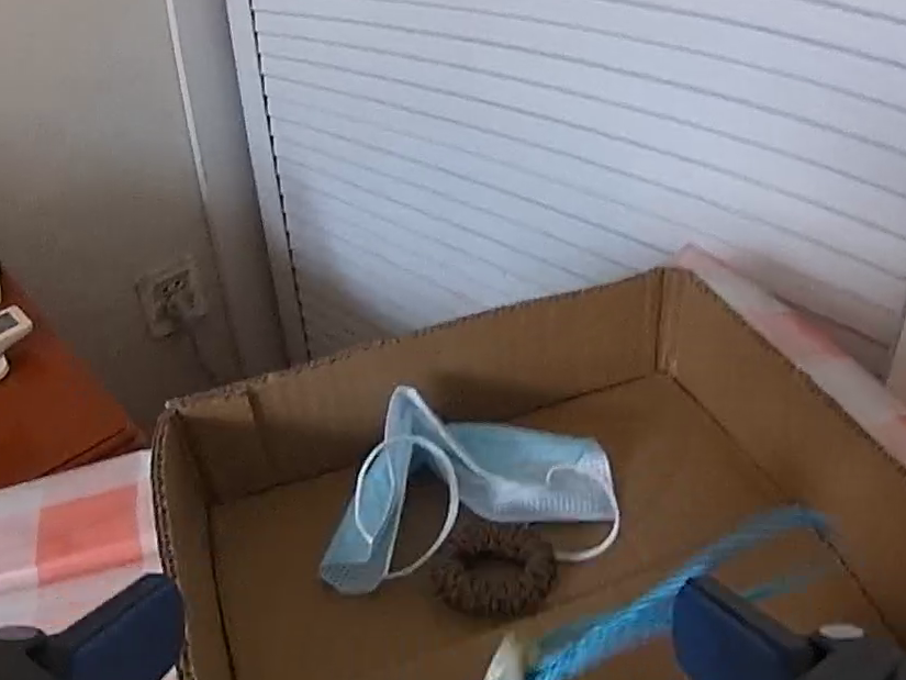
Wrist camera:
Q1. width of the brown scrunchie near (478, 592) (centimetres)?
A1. About 4.7 cm

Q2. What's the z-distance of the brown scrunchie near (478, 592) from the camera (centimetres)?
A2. About 30.1 cm

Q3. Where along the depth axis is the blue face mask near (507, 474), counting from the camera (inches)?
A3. About 13.5 in

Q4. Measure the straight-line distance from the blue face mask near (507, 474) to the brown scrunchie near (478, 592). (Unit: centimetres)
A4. About 6.1 cm

